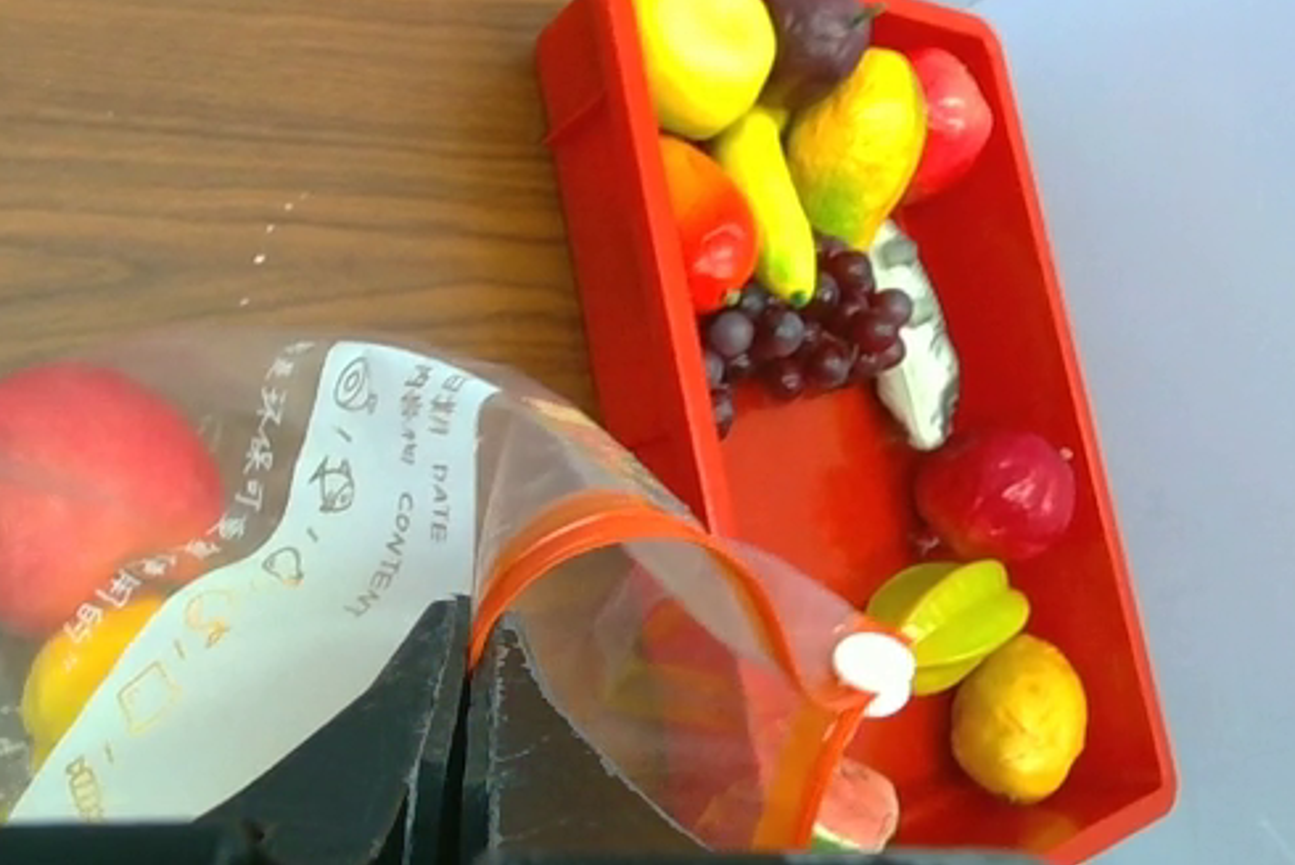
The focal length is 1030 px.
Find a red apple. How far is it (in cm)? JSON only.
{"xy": [67, 472], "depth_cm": 27.9}
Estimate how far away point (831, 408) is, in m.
0.543
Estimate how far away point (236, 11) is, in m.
0.403
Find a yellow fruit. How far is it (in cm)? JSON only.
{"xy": [1018, 715], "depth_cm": 50.6}
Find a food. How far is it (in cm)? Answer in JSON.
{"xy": [706, 30], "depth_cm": 42.1}
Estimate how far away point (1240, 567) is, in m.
0.568
